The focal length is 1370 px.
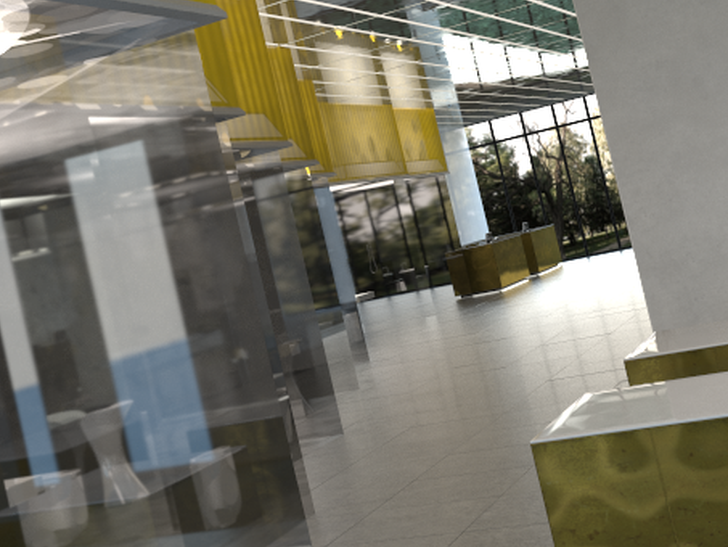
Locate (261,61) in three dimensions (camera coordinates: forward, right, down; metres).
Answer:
(18.00, -1.37, -2.79)

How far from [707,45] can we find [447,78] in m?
21.6

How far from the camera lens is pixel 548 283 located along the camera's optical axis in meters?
41.7

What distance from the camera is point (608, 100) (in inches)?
532

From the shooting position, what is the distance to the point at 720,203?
1329cm

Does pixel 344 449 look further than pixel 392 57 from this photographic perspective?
No

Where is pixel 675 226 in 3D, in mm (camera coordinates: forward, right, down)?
(13434, 2855, -458)

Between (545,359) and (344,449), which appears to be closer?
(344,449)

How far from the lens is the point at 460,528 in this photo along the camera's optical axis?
11381 millimetres

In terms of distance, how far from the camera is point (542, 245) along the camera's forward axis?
162ft

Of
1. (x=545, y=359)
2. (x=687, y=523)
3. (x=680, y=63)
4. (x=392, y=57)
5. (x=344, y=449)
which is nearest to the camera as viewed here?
(x=687, y=523)

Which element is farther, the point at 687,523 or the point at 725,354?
the point at 725,354

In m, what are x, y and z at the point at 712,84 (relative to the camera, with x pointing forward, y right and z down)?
(13.20, 3.15, -1.75)

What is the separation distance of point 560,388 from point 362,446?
10.0ft

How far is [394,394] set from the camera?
2159cm

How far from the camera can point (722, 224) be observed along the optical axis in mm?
13299

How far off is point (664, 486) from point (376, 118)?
2965cm

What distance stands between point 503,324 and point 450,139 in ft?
73.8

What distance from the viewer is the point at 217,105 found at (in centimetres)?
1274

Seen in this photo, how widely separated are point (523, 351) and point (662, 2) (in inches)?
452

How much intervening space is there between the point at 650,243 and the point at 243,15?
22.1ft

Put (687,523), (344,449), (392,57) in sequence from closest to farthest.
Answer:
(687,523)
(344,449)
(392,57)

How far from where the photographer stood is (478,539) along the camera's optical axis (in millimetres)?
10875
